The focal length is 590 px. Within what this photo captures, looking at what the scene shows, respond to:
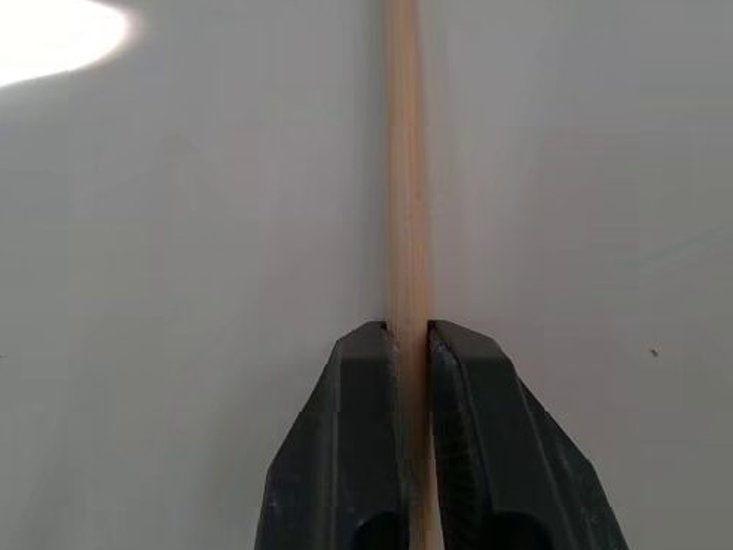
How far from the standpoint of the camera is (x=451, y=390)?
0.077 m

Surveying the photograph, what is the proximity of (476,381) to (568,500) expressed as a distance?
0.059 feet

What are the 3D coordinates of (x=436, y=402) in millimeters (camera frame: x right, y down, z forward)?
(10, 18, 83)

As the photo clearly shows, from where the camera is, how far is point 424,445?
3.65 inches

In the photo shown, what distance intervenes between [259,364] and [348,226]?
30 millimetres

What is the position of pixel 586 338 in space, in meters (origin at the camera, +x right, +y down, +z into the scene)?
(0.039, 0.011, 0.105)

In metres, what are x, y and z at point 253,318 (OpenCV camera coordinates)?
(-0.021, 0.008, 0.109)

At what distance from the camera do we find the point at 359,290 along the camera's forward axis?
0.353 ft

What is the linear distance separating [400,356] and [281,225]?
0.035m

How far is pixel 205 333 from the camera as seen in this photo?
0.109 metres

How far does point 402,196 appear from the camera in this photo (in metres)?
0.108

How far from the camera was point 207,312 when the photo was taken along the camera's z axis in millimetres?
110

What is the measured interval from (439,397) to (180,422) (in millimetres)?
51

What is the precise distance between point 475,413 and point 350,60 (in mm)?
76

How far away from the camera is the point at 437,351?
0.084 m

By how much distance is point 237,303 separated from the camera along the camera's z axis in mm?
110

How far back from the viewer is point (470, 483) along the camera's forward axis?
0.213ft
